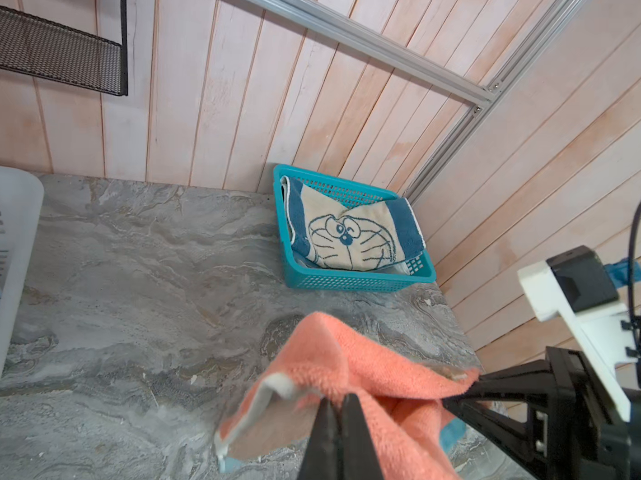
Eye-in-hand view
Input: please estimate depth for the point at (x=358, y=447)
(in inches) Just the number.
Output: 2.8
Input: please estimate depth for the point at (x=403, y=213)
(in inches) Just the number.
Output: 27.5
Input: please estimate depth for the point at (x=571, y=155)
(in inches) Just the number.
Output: 23.9
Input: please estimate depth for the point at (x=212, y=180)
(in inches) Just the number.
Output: 26.6
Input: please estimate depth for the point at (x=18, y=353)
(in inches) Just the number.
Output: 15.5
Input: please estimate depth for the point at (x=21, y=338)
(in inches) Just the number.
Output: 15.8
